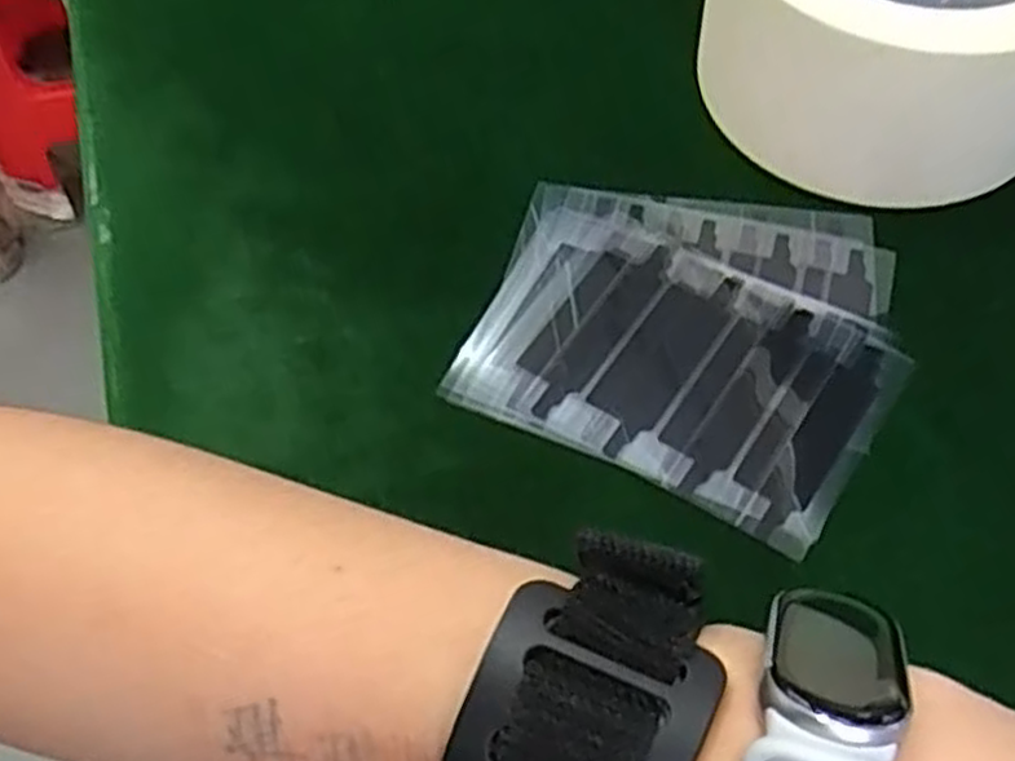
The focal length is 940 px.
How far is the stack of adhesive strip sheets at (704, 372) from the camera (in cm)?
25.7
